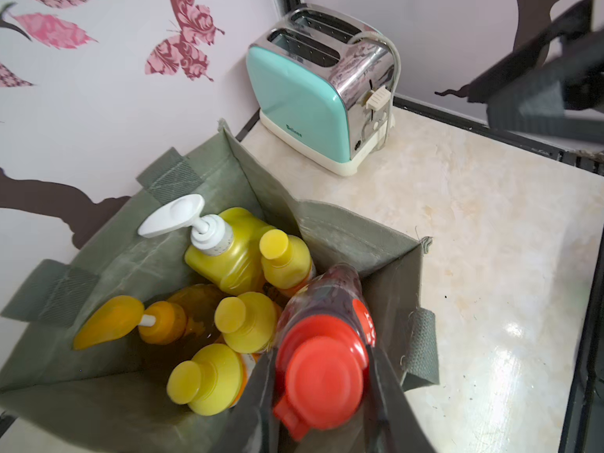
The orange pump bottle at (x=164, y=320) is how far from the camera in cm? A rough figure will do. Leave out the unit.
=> 24
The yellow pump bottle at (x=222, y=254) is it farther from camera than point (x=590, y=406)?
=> no
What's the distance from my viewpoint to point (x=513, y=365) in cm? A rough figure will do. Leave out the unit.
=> 37
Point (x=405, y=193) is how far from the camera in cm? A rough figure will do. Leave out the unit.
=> 51
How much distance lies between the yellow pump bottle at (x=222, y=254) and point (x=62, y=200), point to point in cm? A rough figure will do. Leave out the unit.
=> 35
